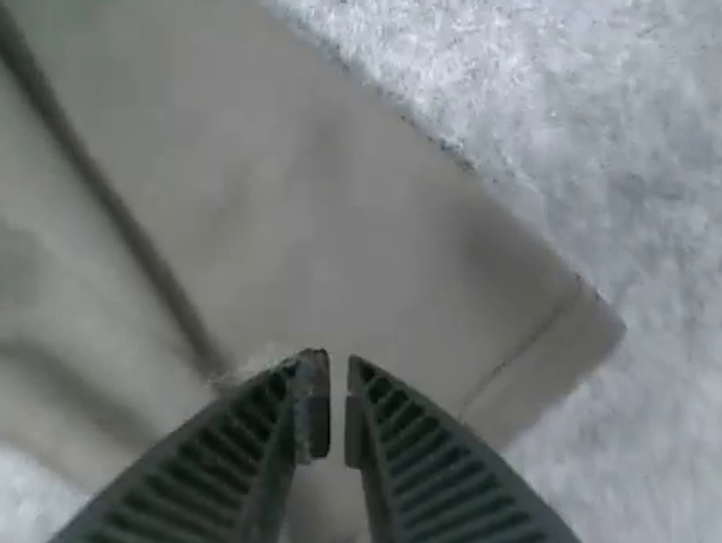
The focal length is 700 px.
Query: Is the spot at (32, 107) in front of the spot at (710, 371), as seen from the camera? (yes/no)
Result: Yes.
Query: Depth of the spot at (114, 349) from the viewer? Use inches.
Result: 7.9 in.
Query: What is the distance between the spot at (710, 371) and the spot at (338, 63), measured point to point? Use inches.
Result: 6.0 in.
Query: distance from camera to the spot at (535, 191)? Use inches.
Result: 8.3 in.
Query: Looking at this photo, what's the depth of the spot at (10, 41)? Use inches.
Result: 7.3 in.
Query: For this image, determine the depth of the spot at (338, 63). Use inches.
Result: 7.7 in.
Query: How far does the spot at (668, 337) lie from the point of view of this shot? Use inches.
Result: 8.8 in.
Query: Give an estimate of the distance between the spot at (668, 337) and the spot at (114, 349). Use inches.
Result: 6.6 in.
